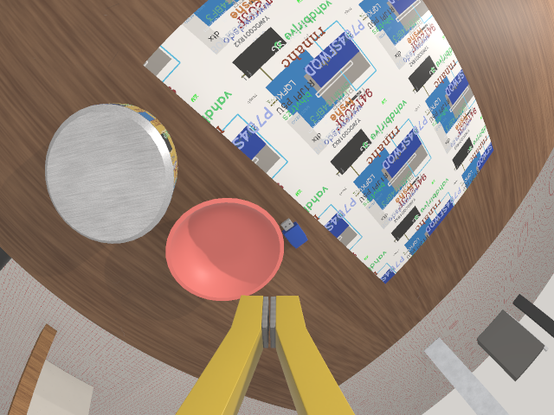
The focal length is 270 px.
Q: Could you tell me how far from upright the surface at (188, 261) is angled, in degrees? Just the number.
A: 41
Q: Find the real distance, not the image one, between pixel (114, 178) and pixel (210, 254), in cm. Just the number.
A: 9.4
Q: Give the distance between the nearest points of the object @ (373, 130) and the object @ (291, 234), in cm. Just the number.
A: 1.2
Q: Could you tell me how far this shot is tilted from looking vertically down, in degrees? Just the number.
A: 27
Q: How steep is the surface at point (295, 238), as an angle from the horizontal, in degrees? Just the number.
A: 1
